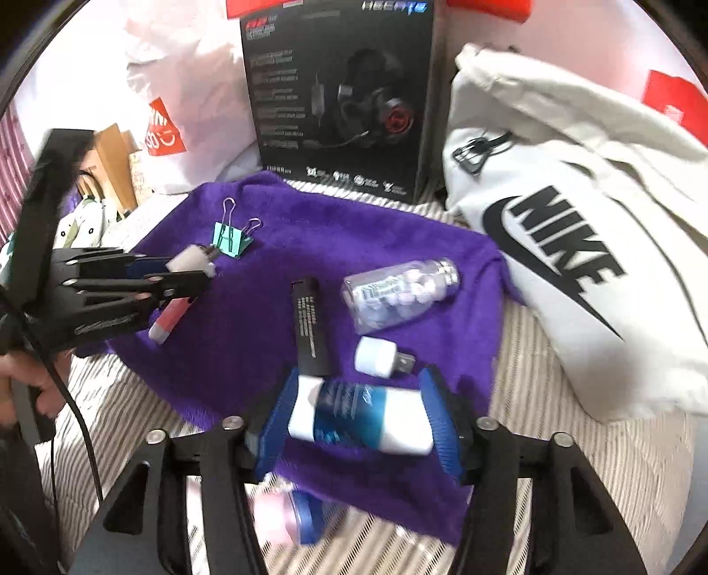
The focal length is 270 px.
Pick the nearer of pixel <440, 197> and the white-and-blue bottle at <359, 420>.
white-and-blue bottle at <359, 420>
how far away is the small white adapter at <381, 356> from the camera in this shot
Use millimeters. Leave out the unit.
156
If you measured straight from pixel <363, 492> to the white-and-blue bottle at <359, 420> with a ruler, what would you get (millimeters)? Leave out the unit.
46
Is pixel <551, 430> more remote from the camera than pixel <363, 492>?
Yes
